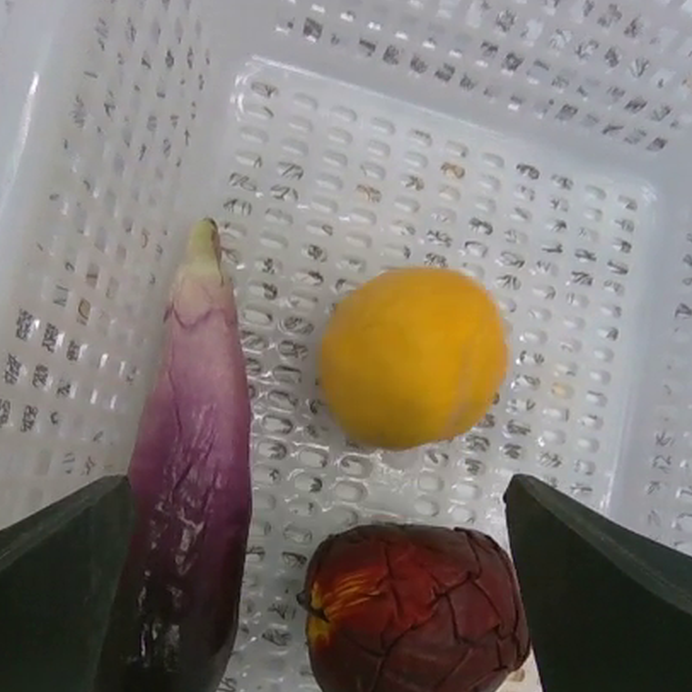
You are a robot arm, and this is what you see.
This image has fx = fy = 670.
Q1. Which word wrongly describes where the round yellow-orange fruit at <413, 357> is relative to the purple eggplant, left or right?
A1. Left.

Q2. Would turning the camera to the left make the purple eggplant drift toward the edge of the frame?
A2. No.

